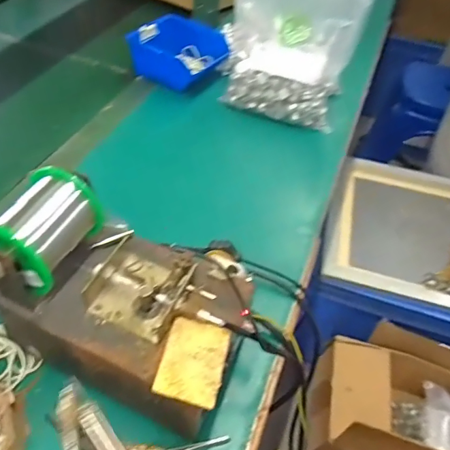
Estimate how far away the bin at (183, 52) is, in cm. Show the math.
Edge pixels: (129, 52), (229, 52)
Physical span ≈ 16.5 cm
Apparent span = 229 - 129 = 100 px
Focal length ≈ 450 px
Distance = focal length · physical span / apparent span = 450 · 16.5 / 100 = 74.2 cm
